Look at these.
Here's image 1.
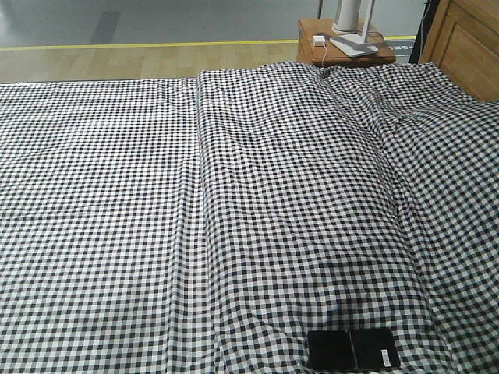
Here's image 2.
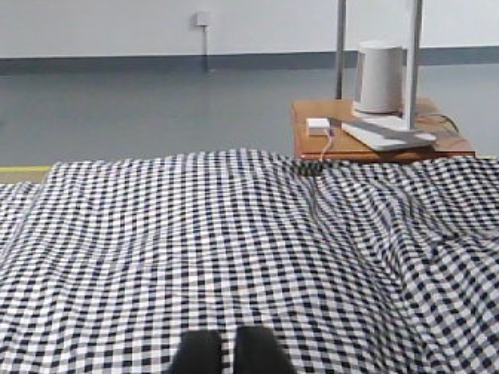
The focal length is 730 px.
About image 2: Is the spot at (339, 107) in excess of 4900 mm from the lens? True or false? False.
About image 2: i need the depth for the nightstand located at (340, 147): Seen from the camera, the nightstand located at (340, 147) lies at a depth of 1698 mm.
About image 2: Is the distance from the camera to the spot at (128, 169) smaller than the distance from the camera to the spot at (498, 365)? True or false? False.
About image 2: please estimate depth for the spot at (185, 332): The picture puts the spot at (185, 332) at a depth of 811 mm.
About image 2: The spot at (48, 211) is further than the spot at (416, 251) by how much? Taking the spot at (416, 251) as the reference, the spot at (48, 211) is farther away by 220 mm.
